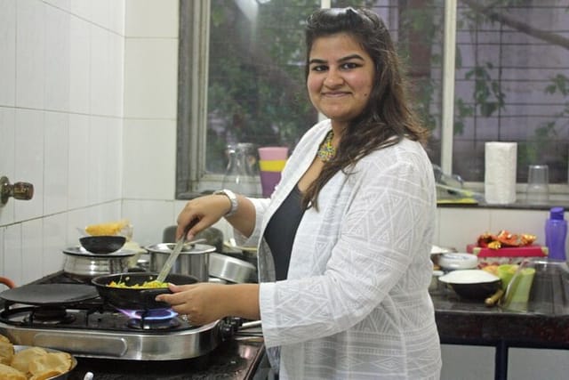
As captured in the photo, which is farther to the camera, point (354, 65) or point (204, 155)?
point (204, 155)

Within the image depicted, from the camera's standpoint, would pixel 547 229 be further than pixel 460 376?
Yes

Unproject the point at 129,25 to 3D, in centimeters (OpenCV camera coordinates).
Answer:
(-58, -62, 303)

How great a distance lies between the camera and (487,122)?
3.05 meters

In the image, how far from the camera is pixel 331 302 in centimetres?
137

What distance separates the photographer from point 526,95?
303cm

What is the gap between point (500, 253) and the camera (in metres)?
2.75

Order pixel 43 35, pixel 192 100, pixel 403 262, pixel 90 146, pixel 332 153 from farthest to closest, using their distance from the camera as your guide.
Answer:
pixel 192 100, pixel 90 146, pixel 43 35, pixel 332 153, pixel 403 262

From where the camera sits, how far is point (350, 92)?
1.55 meters

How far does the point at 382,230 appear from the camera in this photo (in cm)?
139

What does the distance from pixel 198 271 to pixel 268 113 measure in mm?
1084

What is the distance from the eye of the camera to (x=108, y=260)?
2.21 meters

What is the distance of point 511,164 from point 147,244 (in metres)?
1.38

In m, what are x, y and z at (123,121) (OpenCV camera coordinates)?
(-0.61, -0.26, 3.04)

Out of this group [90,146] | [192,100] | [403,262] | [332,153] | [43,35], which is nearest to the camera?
[403,262]

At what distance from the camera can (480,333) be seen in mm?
2268

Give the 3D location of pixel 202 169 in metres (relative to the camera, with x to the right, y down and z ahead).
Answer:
(-0.32, -0.08, 3.19)

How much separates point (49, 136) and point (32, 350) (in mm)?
928

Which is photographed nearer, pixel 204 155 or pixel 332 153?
pixel 332 153

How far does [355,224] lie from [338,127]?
0.33 metres

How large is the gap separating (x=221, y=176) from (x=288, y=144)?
0.29 m

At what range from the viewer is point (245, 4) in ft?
10.3

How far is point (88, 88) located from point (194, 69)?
2.00 ft
